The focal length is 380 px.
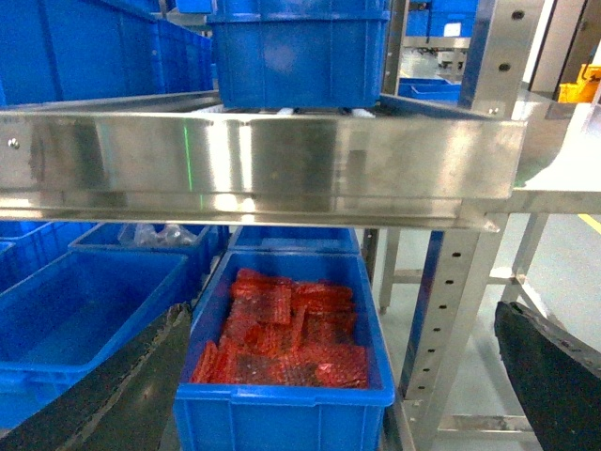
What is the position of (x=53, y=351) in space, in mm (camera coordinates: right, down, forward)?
(-572, 266, 850)

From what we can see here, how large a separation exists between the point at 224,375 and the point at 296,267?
1.246 ft

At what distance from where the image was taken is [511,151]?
1.044 feet

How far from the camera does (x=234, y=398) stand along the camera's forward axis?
0.540m

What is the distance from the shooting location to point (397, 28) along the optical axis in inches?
37.34

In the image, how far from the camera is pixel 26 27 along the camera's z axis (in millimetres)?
438

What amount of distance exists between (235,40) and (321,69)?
0.176 m

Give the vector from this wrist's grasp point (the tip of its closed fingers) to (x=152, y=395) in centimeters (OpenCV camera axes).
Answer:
(-4.1, 1.1, -2.2)

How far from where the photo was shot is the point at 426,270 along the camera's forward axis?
58.7 cm

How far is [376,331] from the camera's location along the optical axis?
679 mm

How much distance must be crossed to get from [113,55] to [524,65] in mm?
604

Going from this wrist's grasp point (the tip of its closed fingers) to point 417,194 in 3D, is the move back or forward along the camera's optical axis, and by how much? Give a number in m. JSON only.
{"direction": "forward", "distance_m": 0.233}

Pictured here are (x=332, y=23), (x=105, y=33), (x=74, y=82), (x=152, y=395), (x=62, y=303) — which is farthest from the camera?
(x=62, y=303)

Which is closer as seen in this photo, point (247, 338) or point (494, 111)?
point (494, 111)

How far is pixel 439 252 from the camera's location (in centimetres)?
53.5

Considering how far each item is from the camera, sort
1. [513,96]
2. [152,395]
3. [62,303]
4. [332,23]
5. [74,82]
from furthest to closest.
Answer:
[62,303]
[332,23]
[74,82]
[513,96]
[152,395]

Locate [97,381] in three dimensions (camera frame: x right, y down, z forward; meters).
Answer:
(-0.039, 0.027, 0.069)

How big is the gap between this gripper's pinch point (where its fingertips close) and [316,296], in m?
0.800

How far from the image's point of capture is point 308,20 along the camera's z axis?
69.7cm

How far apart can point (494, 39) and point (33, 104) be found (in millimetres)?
503

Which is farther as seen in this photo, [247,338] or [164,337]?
[247,338]

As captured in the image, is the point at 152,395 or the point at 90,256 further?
the point at 90,256

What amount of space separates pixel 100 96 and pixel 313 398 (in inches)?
22.10

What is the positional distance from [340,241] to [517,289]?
716 mm

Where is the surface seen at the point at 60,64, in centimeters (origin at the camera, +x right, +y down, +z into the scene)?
(-32.2, -22.3, 49.1)

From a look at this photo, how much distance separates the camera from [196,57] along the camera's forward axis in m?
1.007

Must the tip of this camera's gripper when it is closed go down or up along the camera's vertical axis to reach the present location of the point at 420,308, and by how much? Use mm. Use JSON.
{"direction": "down", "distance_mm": 101}
